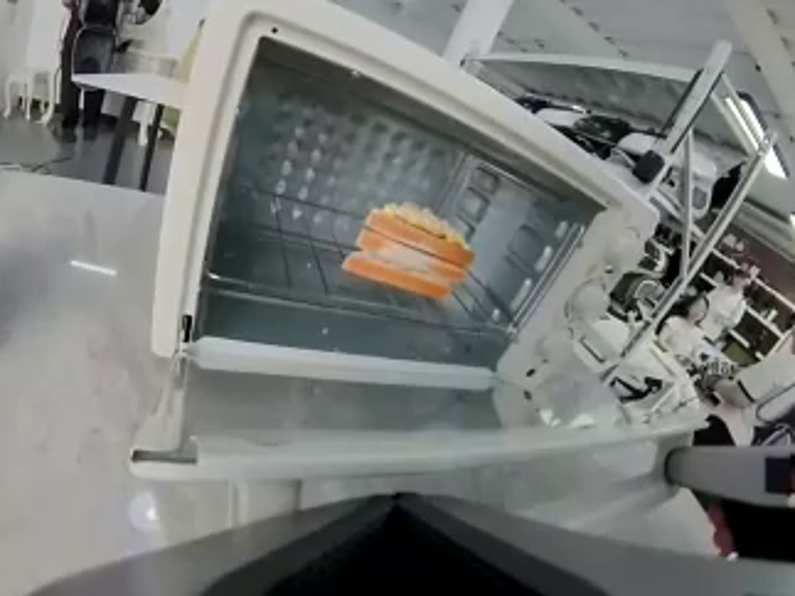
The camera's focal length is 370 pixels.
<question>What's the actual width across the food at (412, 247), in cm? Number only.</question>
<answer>7.4</answer>
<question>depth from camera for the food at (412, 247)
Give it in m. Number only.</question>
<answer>0.326</answer>
